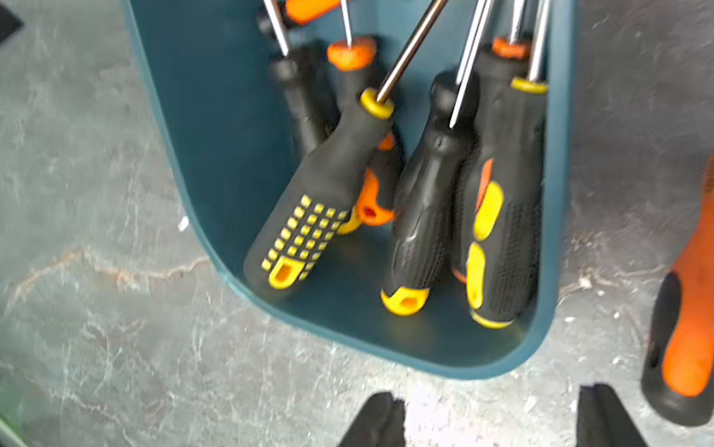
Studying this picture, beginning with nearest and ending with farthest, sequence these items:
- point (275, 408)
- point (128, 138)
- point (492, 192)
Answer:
point (492, 192) < point (275, 408) < point (128, 138)

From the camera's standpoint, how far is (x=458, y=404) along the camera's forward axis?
0.814ft

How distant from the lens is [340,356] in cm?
28.4

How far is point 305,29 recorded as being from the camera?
23.6 centimetres

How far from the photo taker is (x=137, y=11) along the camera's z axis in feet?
0.688

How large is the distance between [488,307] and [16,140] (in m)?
0.393

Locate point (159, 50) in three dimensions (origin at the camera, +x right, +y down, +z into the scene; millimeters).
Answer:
(-73, -64, 218)

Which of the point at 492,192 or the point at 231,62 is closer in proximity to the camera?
the point at 492,192

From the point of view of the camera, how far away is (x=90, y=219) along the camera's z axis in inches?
15.55

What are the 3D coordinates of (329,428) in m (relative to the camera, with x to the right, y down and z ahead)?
(-0.009, 0.091, 0.285)

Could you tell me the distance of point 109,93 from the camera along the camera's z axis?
1.306 feet

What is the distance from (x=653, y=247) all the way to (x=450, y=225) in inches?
3.43

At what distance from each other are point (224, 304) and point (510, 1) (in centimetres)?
22.6

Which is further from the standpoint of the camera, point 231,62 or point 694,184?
point 231,62

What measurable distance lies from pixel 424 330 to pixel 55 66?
355 mm

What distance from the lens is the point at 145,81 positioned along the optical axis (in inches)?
8.73

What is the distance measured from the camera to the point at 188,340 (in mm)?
341
